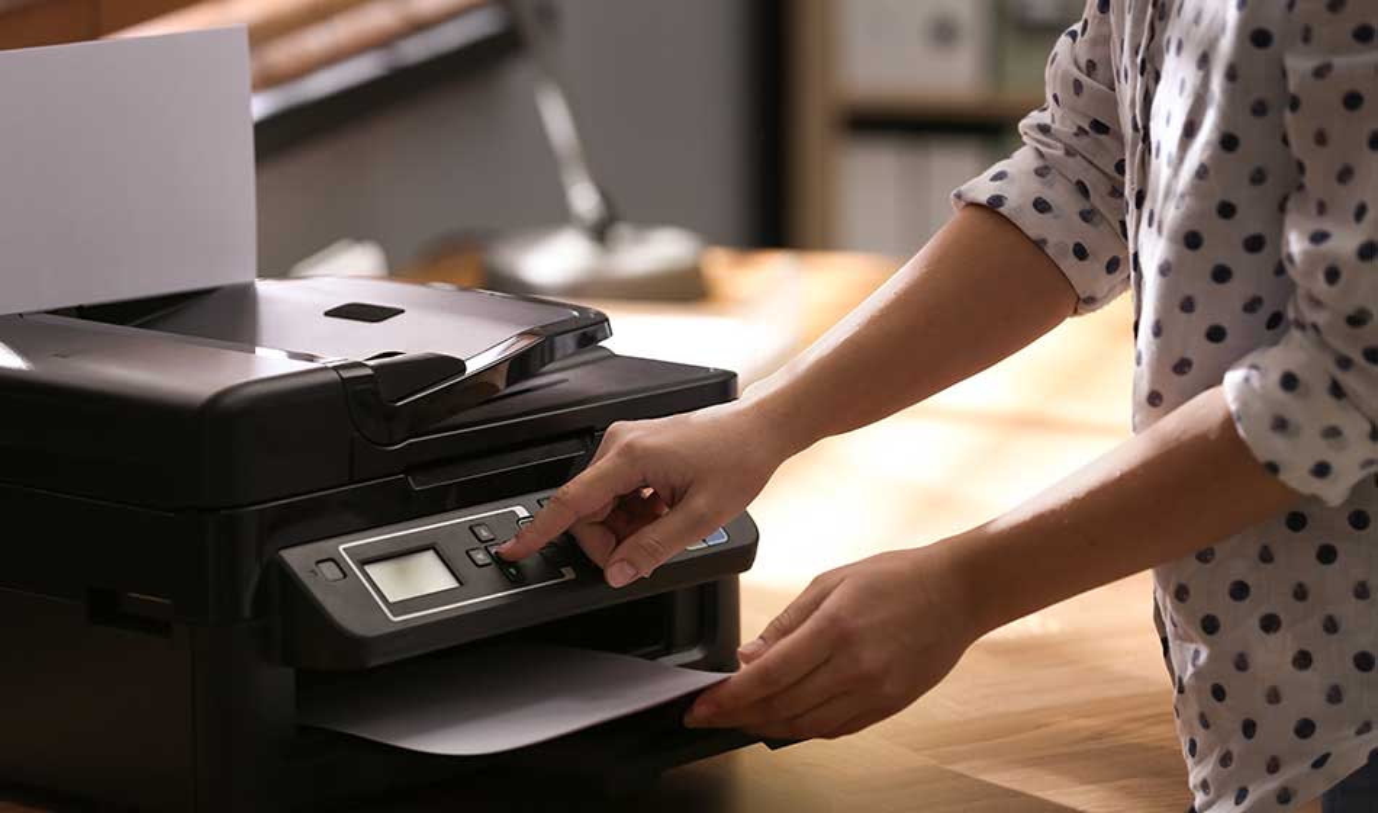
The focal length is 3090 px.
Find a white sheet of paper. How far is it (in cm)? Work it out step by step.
Pixel: (498, 699)
Endpoints: (298, 716), (727, 675)
Size in pixels = √((727 - 298)² + (716 - 675)²) = 431 px
True size ≈ 20.6 cm
Depth = focal length · true size / size in pixels = 3090 · 20.6 / 431 = 147.7 cm
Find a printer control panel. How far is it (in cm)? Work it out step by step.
Pixel: (475, 575)
Endpoints: (292, 584), (753, 558)
Size in pixels = √((753 - 292)² + (584 - 558)²) = 462 px
True size ≈ 21.6 cm
Depth = focal length · true size / size in pixels = 3090 · 21.6 / 462 = 144.5 cm
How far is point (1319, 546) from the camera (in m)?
1.366
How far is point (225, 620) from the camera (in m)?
1.401
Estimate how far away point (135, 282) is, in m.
1.645
